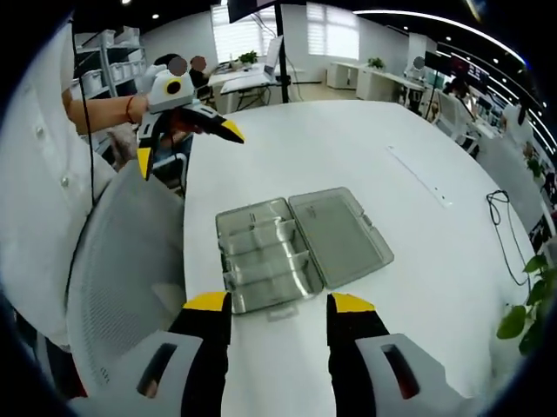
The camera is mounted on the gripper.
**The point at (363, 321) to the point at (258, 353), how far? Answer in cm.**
18.6 centimeters

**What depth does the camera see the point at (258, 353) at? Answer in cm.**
18.5 centimeters

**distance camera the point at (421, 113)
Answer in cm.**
254.7 centimeters

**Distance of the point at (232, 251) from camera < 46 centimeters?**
yes

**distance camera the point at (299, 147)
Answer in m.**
0.473 meters

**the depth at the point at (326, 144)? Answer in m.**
0.479 meters

